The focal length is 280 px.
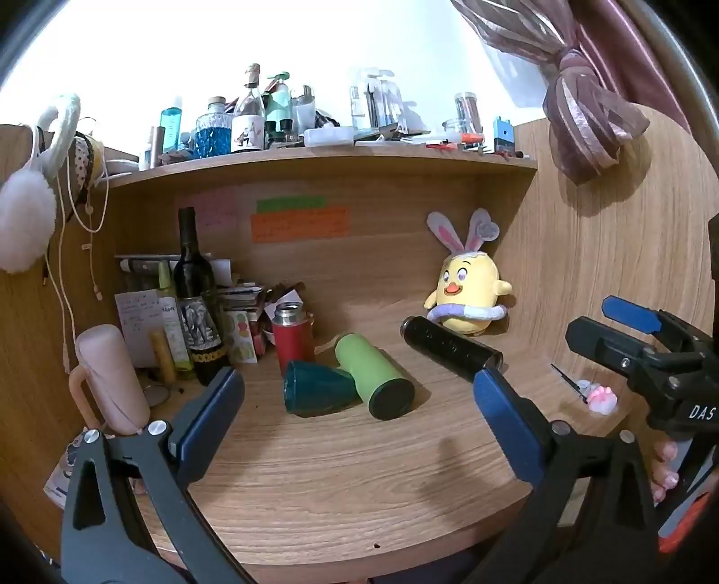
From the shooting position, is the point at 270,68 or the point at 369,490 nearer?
the point at 369,490

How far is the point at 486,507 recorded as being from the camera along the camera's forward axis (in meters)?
0.187

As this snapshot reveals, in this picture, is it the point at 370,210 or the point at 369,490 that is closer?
the point at 369,490

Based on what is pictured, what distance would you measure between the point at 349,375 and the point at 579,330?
0.313 m

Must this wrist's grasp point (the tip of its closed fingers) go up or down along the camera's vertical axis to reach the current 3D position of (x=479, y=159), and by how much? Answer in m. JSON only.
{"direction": "up", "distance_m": 0.246}

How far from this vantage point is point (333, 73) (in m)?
0.488

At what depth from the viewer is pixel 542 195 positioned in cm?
40.6

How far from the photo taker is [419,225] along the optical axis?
0.616 meters

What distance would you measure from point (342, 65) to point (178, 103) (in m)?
0.377

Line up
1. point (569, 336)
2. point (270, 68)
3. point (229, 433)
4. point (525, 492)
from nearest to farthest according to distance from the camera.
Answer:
point (569, 336), point (525, 492), point (229, 433), point (270, 68)

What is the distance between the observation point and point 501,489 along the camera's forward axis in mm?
204

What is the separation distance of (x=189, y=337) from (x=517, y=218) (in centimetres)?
64.3

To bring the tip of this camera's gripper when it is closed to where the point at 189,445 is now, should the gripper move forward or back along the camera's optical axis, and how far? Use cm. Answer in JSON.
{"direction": "back", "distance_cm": 7.0}

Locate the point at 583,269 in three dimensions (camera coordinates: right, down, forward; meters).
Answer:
(0.362, -0.035, 0.339)

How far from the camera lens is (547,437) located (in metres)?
0.058

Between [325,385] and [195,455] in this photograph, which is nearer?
[195,455]

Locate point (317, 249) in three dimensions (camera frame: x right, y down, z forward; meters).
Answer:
(-0.093, -0.091, 0.582)

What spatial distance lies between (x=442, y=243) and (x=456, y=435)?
1.500 feet

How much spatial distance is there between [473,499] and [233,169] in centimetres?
50.8

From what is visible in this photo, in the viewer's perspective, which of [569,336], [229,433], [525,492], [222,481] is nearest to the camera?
[569,336]

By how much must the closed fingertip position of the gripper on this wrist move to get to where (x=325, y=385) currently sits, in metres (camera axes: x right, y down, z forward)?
(-0.045, 0.086, 0.211)

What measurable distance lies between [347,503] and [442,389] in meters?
0.238

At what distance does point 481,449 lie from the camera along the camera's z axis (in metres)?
0.269

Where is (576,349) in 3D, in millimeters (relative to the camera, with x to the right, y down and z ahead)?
(111, 30, 108)

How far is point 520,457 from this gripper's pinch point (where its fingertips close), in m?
0.085

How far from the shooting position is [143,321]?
376mm

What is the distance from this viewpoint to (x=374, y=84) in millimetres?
459
